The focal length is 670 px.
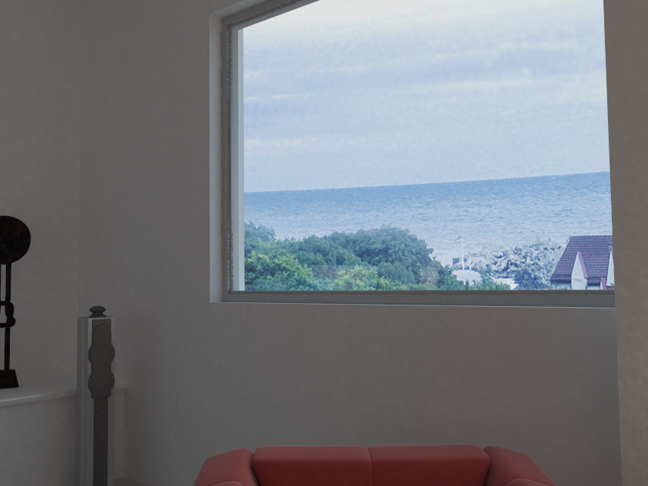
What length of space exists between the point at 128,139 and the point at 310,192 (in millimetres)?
1652

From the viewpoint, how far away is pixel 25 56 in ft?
15.7

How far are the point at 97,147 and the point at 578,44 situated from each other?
3.46 meters

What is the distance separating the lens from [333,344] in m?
3.45

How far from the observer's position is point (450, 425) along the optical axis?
302 cm

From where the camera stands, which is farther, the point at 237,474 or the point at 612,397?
the point at 612,397

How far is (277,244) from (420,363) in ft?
3.93

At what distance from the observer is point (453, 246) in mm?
3186

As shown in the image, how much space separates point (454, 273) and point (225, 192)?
165cm

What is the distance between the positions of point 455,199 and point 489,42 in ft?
2.42

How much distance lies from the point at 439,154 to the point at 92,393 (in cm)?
252

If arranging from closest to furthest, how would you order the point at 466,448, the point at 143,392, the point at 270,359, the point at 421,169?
the point at 466,448 < the point at 421,169 < the point at 270,359 < the point at 143,392

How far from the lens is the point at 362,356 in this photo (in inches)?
131

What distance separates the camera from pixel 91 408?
4.06 metres

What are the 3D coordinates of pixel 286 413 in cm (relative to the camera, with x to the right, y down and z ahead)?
(-20, 93, 364)

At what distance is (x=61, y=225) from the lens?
4.94 m

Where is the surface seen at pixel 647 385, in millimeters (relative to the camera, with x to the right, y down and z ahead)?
(1112, 488, 2327)

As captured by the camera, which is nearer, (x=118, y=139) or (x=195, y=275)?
(x=195, y=275)

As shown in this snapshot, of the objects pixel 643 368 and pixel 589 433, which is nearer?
pixel 643 368

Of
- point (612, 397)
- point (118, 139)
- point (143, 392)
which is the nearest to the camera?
point (612, 397)

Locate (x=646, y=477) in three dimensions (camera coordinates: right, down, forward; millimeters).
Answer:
(1102, 802, 2318)

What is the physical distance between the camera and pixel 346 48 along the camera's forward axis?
3.64m

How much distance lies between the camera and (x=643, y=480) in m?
2.32
